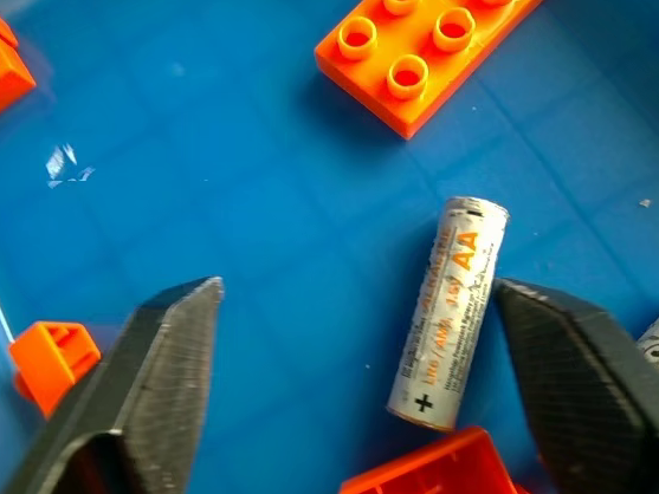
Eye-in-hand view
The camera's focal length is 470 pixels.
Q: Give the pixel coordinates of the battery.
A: <448, 313>
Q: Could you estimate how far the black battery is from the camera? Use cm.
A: black battery not found
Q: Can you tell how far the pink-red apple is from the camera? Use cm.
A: no pink-red apple in this image
